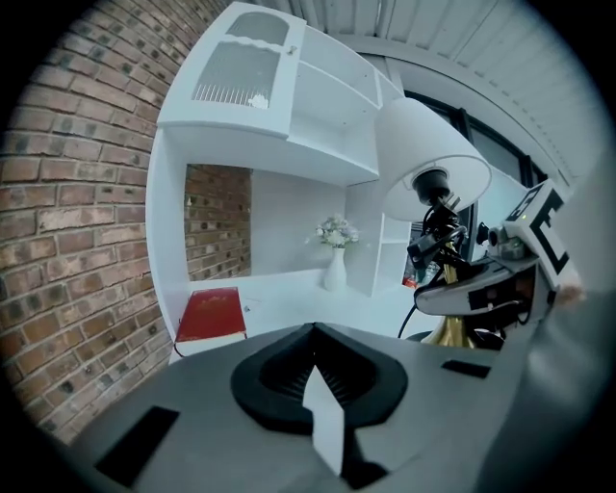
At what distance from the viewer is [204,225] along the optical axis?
604 mm

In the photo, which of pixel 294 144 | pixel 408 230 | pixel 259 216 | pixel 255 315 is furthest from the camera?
pixel 259 216

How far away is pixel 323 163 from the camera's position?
1.400 feet

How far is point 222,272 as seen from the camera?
0.765 metres

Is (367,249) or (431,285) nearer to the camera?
(431,285)

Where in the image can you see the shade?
(423,164)

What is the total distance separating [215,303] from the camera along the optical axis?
38.7 cm

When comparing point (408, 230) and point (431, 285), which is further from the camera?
point (408, 230)

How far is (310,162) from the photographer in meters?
0.428

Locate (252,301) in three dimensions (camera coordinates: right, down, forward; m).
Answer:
(-0.215, 0.192, 0.500)

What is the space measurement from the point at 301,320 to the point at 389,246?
622mm

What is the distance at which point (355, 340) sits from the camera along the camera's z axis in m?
0.074

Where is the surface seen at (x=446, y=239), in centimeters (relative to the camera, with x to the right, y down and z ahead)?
(14.5, -1.2, 12.2)

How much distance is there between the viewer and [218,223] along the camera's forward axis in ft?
2.283

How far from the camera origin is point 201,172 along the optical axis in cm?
52.7

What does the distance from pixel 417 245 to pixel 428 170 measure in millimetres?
110

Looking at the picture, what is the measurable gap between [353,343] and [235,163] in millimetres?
568

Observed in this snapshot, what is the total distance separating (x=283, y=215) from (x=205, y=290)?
0.705m
